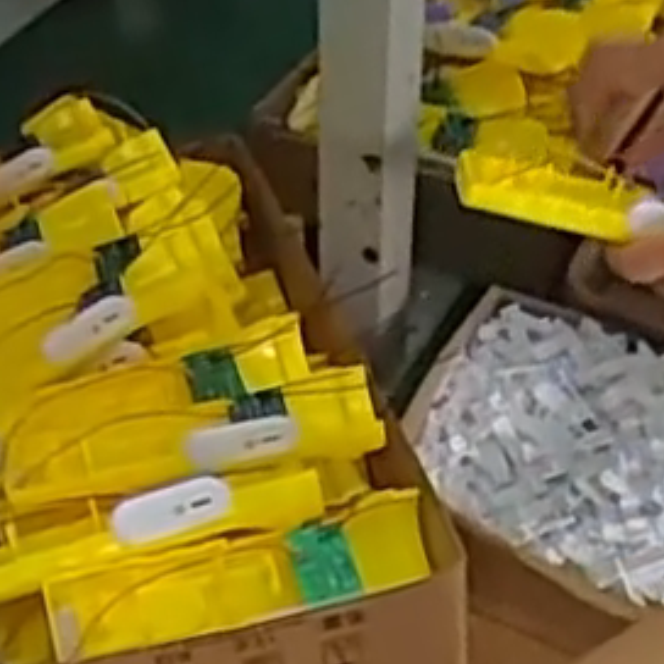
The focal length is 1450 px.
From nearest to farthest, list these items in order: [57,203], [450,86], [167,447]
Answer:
[167,447] → [57,203] → [450,86]

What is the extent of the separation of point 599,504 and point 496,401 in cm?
7.8

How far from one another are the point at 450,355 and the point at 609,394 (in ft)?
0.279

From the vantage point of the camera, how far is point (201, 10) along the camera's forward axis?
115.2 cm

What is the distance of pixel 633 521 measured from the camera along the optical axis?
70.7 centimetres

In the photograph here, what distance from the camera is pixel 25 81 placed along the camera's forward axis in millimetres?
1047

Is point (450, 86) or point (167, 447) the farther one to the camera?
point (450, 86)

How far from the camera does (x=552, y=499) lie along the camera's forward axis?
727 mm

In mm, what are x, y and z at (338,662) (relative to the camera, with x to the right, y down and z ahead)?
(2, 131, 578)

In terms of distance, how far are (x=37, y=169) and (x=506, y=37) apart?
0.937 ft

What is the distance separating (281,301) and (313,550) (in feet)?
0.805

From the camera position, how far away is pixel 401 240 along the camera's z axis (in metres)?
0.740

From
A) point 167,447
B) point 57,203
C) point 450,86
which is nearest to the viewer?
point 167,447

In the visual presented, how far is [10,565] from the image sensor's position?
0.569 meters

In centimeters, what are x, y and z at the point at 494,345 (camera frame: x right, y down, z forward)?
(8.7, 0.7, 78.8)

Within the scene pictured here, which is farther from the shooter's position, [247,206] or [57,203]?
[247,206]

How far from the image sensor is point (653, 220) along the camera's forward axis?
2.184 ft

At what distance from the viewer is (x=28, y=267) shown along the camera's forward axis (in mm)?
703

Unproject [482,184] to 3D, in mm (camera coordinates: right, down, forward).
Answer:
(68, -68, 667)

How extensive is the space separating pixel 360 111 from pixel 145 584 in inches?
11.11

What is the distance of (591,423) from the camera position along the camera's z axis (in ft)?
2.473

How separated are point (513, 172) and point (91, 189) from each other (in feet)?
0.755

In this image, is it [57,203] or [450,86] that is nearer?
[57,203]
